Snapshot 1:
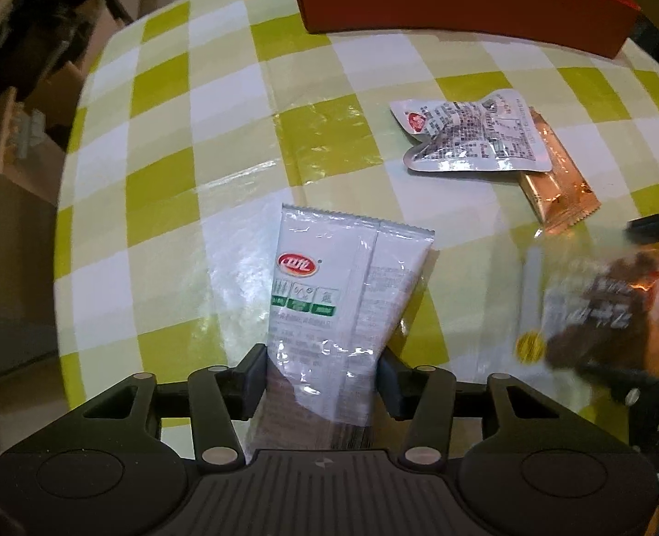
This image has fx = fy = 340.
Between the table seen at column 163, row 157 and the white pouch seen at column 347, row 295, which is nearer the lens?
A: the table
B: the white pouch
B
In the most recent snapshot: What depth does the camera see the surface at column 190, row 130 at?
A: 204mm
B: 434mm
A
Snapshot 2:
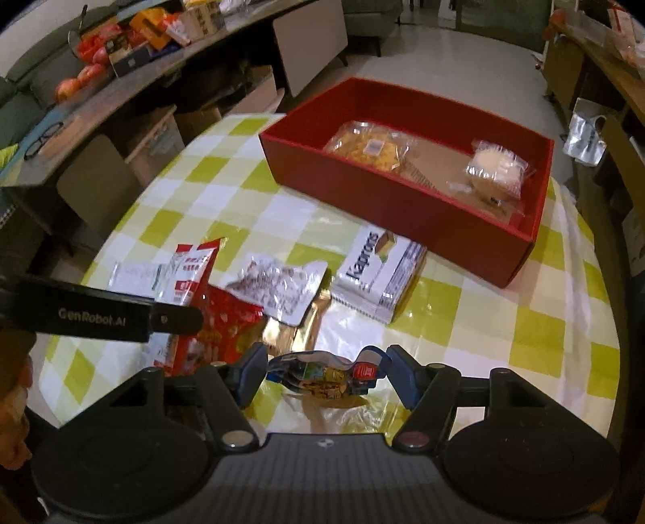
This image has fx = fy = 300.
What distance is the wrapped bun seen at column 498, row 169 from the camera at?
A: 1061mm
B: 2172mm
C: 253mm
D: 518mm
C
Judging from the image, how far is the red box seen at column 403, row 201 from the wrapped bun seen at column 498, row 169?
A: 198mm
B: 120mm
B
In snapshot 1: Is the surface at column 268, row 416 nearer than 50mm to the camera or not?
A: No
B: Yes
A
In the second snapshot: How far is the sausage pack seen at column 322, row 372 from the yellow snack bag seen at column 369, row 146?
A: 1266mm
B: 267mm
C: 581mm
B
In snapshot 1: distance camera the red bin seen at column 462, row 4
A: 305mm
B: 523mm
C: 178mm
C
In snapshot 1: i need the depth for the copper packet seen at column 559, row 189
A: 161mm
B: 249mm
A
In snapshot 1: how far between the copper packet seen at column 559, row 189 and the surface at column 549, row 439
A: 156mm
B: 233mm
A
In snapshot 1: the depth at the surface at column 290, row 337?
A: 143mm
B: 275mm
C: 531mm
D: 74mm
A
